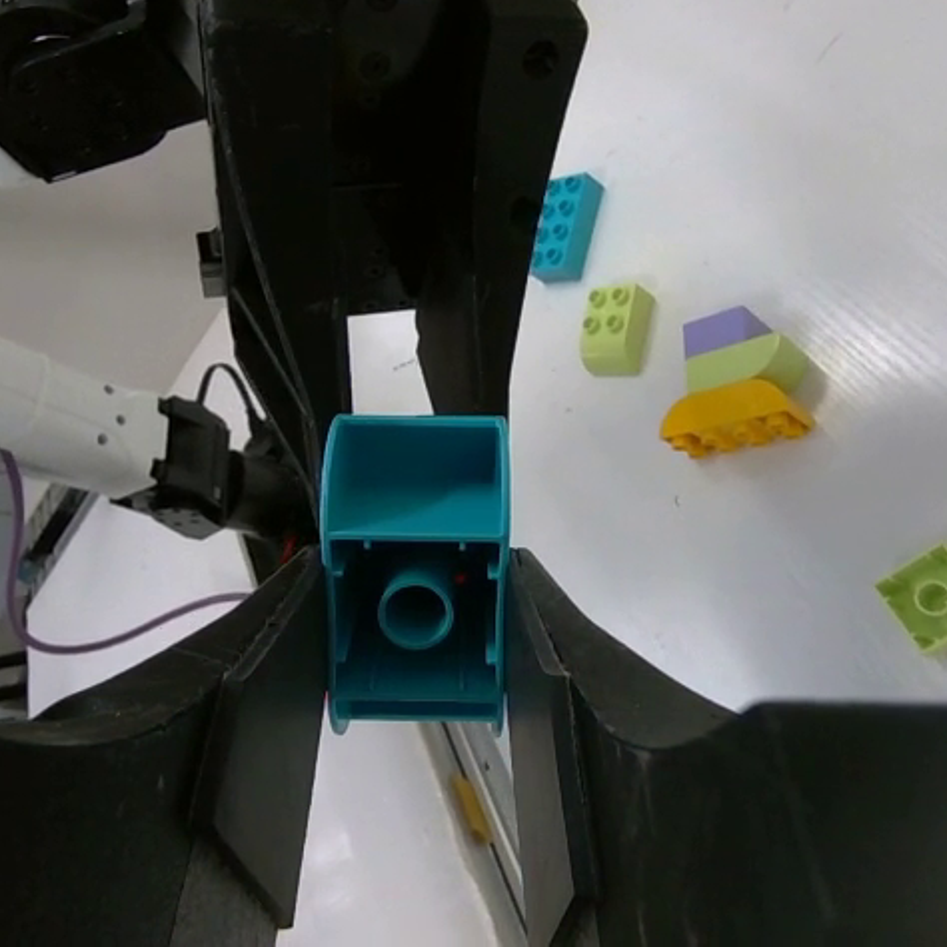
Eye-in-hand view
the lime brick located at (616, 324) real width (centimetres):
3.8
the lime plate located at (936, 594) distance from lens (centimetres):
29.4
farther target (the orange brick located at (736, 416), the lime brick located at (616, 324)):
lime brick
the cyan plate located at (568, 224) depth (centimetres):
48.3
